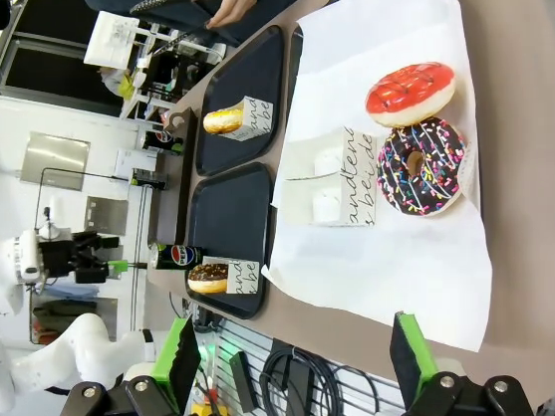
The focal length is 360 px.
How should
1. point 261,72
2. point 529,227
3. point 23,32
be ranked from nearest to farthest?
point 529,227 → point 261,72 → point 23,32

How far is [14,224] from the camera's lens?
274.8 cm

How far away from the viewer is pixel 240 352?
85.6 cm

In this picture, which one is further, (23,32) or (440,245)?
(23,32)

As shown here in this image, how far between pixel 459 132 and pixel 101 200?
11.109 feet

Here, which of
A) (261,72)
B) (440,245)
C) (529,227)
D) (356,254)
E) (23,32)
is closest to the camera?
(529,227)

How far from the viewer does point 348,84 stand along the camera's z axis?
0.44 m

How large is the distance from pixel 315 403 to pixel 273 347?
0.15m

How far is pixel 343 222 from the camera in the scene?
0.39m

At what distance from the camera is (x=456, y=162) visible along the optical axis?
283 millimetres

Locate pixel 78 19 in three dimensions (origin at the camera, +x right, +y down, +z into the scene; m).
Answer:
(-2.101, -2.027, 3.089)

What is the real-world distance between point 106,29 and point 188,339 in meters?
2.64

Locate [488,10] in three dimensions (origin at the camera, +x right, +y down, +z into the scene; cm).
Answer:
(21.5, -20.5, 28.8)

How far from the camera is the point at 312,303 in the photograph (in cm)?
44.2

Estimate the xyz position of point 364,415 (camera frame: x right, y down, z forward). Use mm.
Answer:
(148, 352, 538)

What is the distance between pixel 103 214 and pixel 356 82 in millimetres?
3215

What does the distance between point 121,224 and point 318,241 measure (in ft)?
10.35

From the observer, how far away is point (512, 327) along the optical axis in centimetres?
24.8

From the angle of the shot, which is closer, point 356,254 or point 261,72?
point 356,254

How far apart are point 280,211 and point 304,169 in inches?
2.93

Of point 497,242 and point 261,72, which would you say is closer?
point 497,242

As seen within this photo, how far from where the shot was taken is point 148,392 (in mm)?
82

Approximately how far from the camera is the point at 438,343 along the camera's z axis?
11.75 inches
